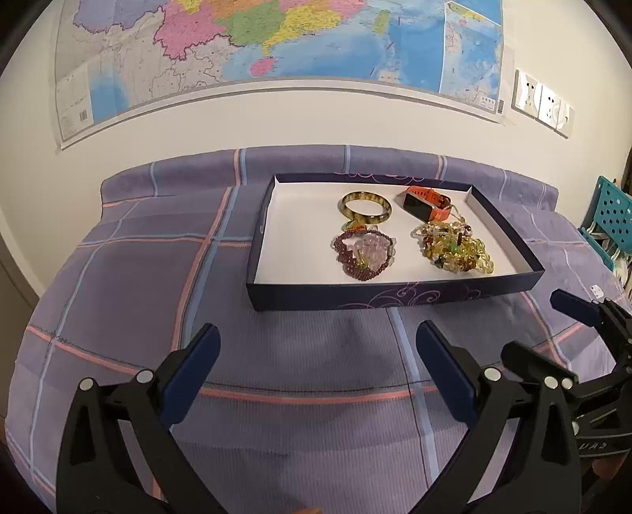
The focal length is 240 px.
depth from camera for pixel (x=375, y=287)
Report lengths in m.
Its depth is about 0.167 m.
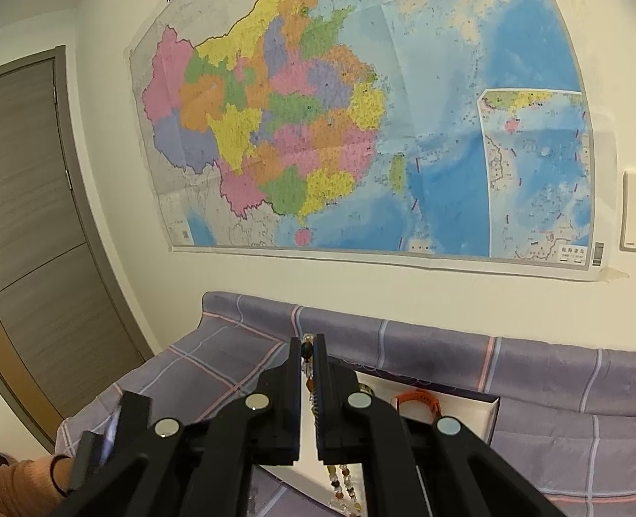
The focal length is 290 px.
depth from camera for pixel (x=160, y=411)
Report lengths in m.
Its depth is about 0.366 m.
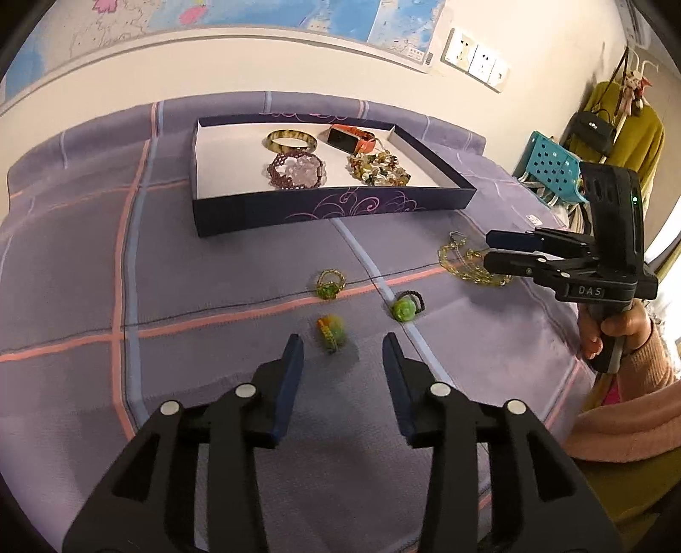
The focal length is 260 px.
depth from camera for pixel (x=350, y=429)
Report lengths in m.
Its depth is about 0.111 m.
